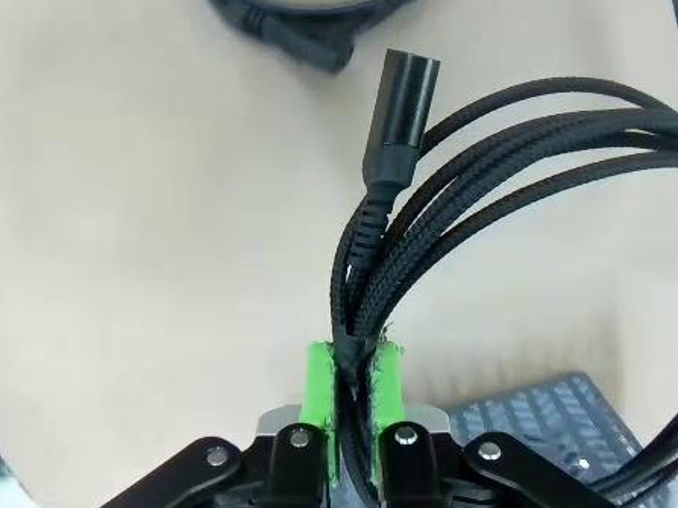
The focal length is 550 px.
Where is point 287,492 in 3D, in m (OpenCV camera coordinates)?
(-0.009, 0.041, 0.088)

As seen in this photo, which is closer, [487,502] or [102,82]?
[487,502]

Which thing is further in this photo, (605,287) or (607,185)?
(605,287)

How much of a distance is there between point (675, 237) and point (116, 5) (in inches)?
15.02

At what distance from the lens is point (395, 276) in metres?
0.135

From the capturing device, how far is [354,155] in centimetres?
30.7

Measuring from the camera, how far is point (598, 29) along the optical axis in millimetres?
273

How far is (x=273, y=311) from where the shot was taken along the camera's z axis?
13.66 inches

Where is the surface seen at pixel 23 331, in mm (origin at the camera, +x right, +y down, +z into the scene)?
(-236, 60, 362)

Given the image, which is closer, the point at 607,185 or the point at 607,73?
the point at 607,73

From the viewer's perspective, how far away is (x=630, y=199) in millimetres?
312

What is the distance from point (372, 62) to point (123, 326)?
23.7 cm

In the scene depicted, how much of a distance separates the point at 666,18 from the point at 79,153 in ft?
1.207

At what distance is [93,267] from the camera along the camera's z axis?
1.112 feet

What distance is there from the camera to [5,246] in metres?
0.335

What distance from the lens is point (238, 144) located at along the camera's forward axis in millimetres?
306

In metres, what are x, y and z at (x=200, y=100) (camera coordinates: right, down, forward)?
(-0.079, -0.086, 0.296)

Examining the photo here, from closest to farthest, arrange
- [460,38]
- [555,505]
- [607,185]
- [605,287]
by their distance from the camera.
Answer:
[555,505], [460,38], [607,185], [605,287]

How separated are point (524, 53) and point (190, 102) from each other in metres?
0.191

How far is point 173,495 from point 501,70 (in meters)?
0.272

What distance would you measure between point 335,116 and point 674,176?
0.720ft

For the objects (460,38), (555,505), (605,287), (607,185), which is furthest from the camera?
(605,287)

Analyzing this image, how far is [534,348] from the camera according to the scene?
35.4 cm
